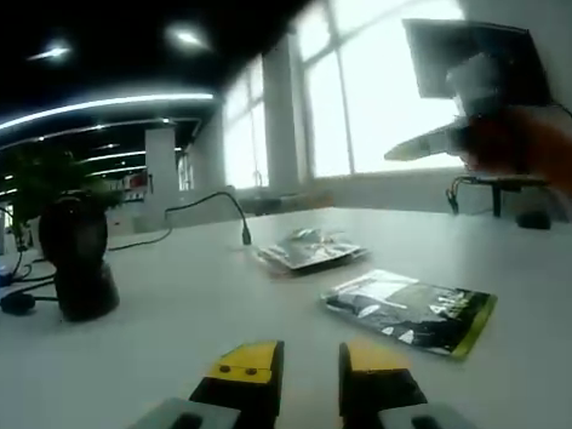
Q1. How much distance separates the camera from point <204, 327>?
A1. 8.2 in

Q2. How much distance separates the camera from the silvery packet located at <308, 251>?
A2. 15.8 in

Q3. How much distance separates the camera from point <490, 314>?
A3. 6.0 in

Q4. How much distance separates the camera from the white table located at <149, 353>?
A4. 6.4 in

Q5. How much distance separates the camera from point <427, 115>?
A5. 51.4 in

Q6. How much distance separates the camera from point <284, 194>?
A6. 107.2 in

